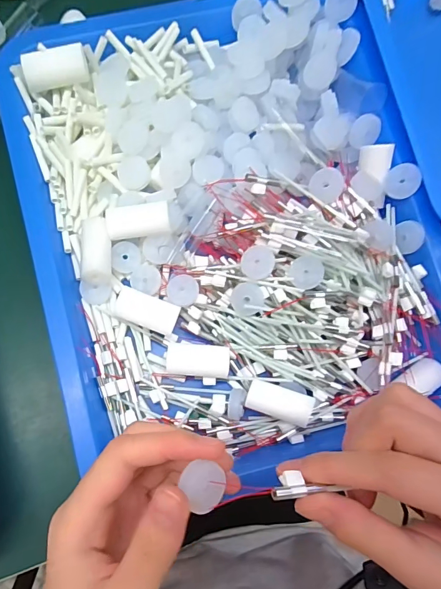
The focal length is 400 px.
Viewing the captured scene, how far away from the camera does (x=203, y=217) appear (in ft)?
0.945

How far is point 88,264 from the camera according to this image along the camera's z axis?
0.250m

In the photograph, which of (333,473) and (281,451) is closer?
(333,473)

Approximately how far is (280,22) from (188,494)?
31.3cm

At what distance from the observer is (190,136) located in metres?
0.279

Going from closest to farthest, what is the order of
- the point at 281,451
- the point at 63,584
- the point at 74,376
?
the point at 63,584 → the point at 74,376 → the point at 281,451

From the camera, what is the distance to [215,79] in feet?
0.999

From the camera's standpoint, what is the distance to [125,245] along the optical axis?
0.270m

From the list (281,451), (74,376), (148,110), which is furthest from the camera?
(148,110)

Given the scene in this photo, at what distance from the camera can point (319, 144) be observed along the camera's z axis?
29.3cm

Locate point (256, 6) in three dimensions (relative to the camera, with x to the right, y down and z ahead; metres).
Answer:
(0.021, -0.191, 0.315)

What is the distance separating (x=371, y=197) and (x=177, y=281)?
0.467 ft

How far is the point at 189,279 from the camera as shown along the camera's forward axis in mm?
266

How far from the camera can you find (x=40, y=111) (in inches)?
11.10

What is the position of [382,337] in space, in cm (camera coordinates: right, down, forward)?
(10.0, 3.0, 26.1)

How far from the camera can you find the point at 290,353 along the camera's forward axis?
269mm

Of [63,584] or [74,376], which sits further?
[74,376]

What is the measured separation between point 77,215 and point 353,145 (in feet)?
0.643

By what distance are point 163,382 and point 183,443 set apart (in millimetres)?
114

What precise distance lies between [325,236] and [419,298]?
0.074m

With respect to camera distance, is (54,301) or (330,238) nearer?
(54,301)

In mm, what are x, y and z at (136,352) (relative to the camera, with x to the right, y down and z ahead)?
(-57, 40, 260)

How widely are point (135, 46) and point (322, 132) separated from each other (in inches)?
5.50
